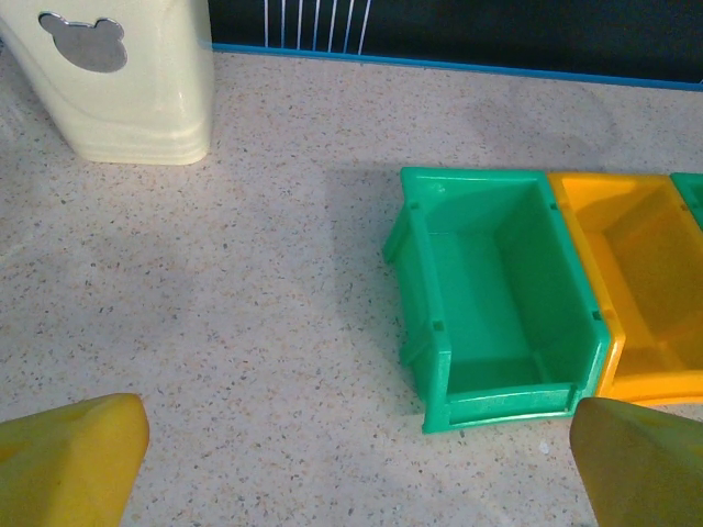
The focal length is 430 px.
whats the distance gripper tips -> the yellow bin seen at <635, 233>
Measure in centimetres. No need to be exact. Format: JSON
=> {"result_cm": 39}
